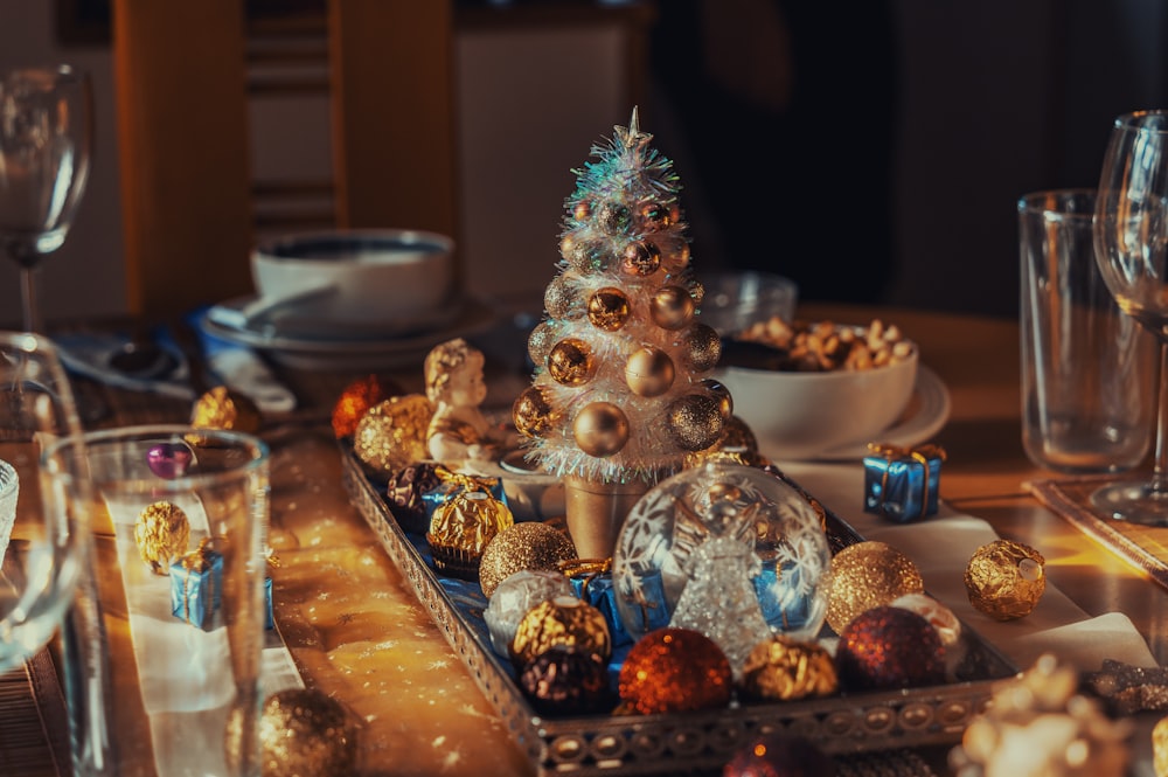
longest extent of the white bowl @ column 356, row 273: 0.13 metres.
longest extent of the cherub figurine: 0.06 metres.
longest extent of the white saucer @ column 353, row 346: 0.19 metres.
